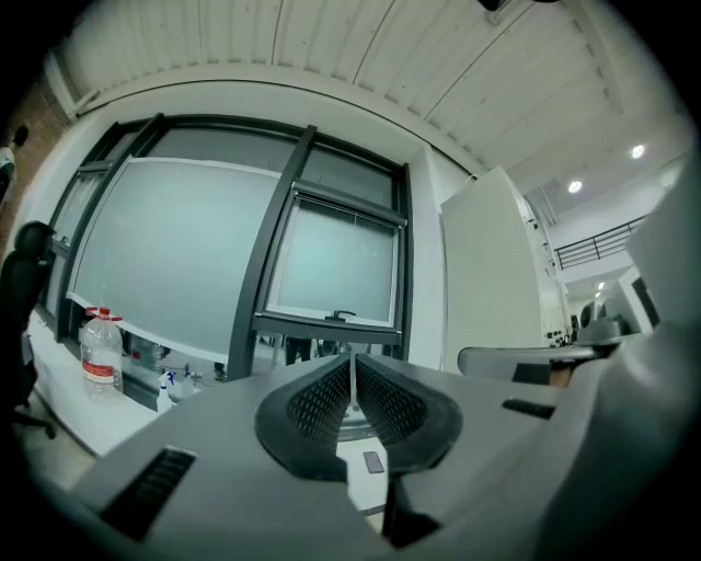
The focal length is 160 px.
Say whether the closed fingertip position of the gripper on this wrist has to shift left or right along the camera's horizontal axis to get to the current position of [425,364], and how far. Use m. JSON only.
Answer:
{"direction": "right", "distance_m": 0.398}

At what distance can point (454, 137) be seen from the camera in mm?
1228

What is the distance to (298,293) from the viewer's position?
0.906 meters

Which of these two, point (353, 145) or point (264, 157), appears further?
point (353, 145)

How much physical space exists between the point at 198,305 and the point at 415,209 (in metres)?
1.539

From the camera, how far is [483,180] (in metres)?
0.617

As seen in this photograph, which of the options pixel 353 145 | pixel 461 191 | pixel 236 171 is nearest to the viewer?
pixel 461 191

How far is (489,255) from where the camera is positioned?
57.3cm

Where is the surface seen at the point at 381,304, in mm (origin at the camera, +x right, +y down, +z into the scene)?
(206, 173, 1076)

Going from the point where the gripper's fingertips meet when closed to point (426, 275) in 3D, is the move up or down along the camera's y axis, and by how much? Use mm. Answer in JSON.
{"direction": "up", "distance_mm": 68}

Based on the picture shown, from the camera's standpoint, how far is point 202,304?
692 millimetres

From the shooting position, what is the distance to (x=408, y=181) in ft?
4.299

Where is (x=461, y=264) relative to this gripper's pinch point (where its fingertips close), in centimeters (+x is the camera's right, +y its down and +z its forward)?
(52.3, -11.8, 59.4)

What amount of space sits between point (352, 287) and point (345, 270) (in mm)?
118

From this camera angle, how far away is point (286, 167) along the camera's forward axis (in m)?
0.909

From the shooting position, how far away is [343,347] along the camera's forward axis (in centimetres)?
92.7

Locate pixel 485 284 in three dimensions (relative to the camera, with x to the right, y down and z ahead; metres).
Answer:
(0.555, 0.026, 0.569)

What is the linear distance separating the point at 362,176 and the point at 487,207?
3.554ft

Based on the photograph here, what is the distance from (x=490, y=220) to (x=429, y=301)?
20.29 inches

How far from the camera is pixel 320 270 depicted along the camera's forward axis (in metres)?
0.978

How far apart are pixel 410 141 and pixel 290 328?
1.685m

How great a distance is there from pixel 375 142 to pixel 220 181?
1.266 meters

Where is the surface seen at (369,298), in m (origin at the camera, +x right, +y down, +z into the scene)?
(0.123, 0.132, 1.053)

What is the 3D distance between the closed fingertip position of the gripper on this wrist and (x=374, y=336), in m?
0.880

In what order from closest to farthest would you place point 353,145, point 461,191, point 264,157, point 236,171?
point 461,191 → point 236,171 → point 264,157 → point 353,145

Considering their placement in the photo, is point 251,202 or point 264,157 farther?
point 264,157

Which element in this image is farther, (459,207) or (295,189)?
(295,189)
